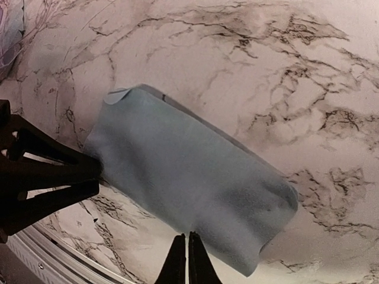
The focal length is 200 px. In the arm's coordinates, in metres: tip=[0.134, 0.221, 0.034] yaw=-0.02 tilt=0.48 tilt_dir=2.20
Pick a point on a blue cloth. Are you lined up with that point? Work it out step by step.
Blue cloth: at (189, 189)
Spot straight below the gripper: (199, 222)
Error right in the image ≈ -0.006 m
Error up in the image ≈ 0.021 m
Image right, in the arm's axes = (cos(yaw), sin(yaw)) = (cos(-0.02), sin(-0.02)) = (1.000, -0.020)
Image up, in the arm's axes = (-sin(yaw), cos(yaw)) = (0.020, 1.000)
Move = error right × image right + error up × image up = -0.006 × (1.000, -0.020) + 0.021 × (0.020, 1.000) = (-0.006, 0.021) m
New position = tip + move = (0.134, 0.221) + (-0.006, 0.021) = (0.128, 0.242) m
Length of the move = √((-0.006)² + 0.021²) = 0.022 m
Lined up (within 0.02 m)? 0.022 ≥ 0.02, so no
